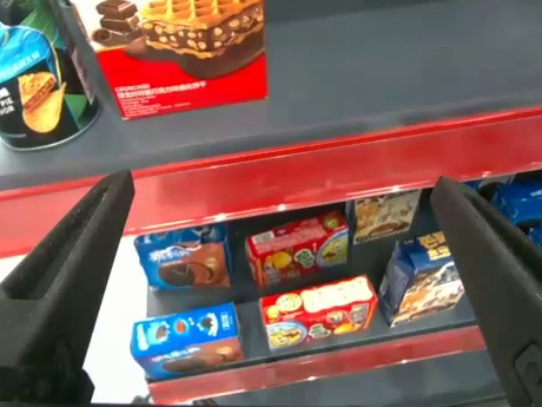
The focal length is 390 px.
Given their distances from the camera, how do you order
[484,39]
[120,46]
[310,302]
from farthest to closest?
[310,302] > [484,39] > [120,46]

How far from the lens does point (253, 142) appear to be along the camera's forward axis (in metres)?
0.222

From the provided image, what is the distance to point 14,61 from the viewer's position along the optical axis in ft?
0.621

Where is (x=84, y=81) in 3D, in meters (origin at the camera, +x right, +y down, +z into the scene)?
(-0.111, -0.072, 0.223)

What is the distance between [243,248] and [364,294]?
20.2 centimetres

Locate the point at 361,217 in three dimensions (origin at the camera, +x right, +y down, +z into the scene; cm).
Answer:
(13.7, 2.1, 59.4)

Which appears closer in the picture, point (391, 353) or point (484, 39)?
point (484, 39)

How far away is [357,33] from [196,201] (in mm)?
177

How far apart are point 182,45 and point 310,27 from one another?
12.9 centimetres

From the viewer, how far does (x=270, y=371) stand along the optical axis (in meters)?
0.518

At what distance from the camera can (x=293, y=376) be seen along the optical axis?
529mm

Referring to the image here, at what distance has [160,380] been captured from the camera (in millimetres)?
495

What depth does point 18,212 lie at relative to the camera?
0.210 m

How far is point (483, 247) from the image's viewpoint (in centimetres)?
10.0

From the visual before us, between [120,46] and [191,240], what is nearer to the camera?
[120,46]

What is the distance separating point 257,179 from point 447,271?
1.095 feet

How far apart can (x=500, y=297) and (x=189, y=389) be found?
0.505 m

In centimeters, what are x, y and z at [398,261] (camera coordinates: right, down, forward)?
(15.0, 6.8, 46.1)

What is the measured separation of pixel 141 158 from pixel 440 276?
15.26 inches

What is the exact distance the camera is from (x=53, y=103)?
0.211m

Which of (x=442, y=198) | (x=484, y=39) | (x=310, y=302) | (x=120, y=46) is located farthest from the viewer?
(x=310, y=302)

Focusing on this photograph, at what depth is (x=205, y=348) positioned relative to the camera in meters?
0.463
